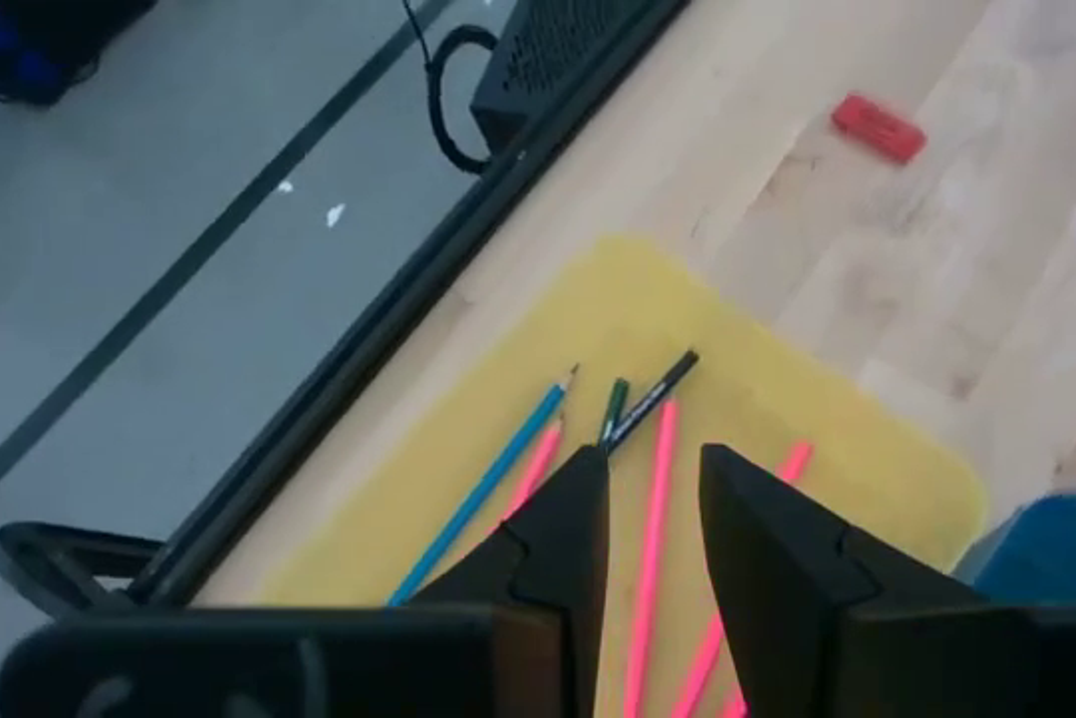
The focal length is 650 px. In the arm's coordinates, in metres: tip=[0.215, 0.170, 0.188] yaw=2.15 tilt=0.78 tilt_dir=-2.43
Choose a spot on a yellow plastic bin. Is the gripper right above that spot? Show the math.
Yellow plastic bin: pixel (792, 399)
Where the gripper would land: (682, 588)
Error right in the picture: about 0.058 m
Error up in the picture: about 0.085 m
Picture right, in the arm's axes = (cos(yaw), sin(yaw)) = (cos(2.15), sin(2.15)) = (-0.547, 0.837)
Picture up, in the arm's axes = (-sin(yaw), cos(yaw)) = (-0.837, -0.547)
Move = error right * picture right + error up * picture up = 0.058 * (-0.547, 0.837) + 0.085 * (-0.837, -0.547) = (-0.103, 0.002) m
Goal = tip + move = (0.215, 0.170) + (-0.103, 0.002) = (0.112, 0.172) m
Length of the move = sqrt((-0.103)^2 + 0.002^2) = 0.103 m
Lined up (within 0.02 m)? 0.103 >= 0.02, so no
